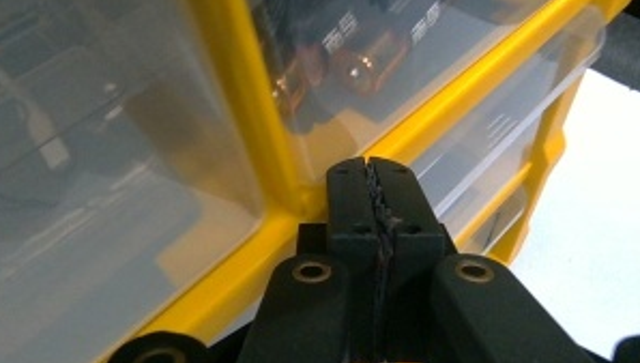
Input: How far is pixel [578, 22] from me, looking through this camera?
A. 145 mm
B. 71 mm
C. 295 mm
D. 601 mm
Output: A
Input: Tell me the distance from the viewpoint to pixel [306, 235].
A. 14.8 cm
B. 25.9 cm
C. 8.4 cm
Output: C
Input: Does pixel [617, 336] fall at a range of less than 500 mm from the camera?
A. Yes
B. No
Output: A
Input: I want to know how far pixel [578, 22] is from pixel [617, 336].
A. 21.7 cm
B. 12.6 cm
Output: A
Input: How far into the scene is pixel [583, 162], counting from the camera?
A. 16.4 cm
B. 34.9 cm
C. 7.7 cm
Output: B
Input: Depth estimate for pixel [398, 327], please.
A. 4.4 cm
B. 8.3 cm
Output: B
